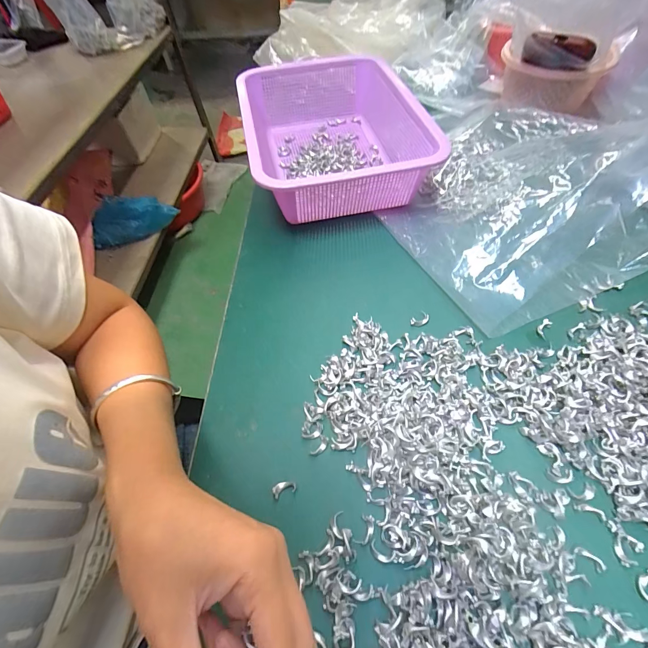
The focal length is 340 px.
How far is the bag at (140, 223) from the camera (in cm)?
117.9
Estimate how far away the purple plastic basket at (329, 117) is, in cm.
46.0
